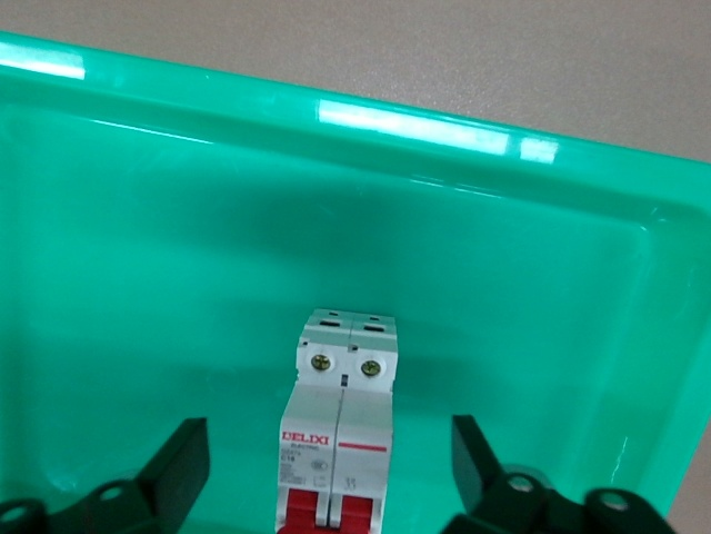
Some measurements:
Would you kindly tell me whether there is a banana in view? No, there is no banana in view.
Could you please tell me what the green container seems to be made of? It seems to be made of shiny plastic.
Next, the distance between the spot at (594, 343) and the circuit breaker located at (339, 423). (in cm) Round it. About 12 cm apart.
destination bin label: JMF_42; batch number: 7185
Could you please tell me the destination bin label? JMF_42
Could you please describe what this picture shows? A white-grey DELIXI circuit breaker with red switches sits in a shiny green tray on a greyish surface, with two black gripper fingers reaching in from the bottom edge.
